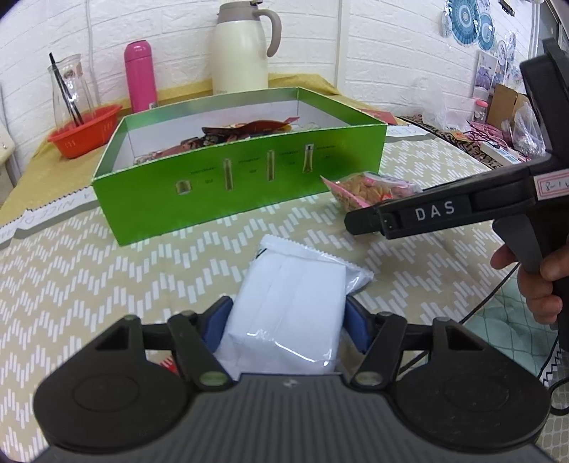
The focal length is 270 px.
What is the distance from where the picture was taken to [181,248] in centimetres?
20.3

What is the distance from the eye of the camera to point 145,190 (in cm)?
18.1

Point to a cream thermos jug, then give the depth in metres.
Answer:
[242, 49], 0.452 metres

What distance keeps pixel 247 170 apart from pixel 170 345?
0.159m

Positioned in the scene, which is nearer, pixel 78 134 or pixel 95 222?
pixel 95 222

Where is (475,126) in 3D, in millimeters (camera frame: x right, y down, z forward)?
(824, -496, 918)

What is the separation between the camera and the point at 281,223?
0.750 ft

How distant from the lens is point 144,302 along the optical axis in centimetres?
16.1

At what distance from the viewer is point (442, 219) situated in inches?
4.41

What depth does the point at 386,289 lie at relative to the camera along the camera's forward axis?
0.178m

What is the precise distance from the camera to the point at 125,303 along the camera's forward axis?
15.8 cm

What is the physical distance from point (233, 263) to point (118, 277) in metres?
0.096

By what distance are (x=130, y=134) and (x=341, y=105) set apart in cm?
29.8

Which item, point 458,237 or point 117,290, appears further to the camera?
point 458,237

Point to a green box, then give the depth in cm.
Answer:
[234, 192], 22.2 cm

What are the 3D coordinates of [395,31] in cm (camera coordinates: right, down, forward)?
(34.7, -69.9, 65.1)

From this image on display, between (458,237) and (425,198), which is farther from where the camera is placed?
(458,237)

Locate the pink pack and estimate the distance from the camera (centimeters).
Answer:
[370, 188], 19.8 centimeters

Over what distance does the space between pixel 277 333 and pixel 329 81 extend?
78.8 cm

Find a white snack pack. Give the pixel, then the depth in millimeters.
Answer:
(292, 306), 129 millimeters

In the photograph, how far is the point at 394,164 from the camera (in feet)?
1.087
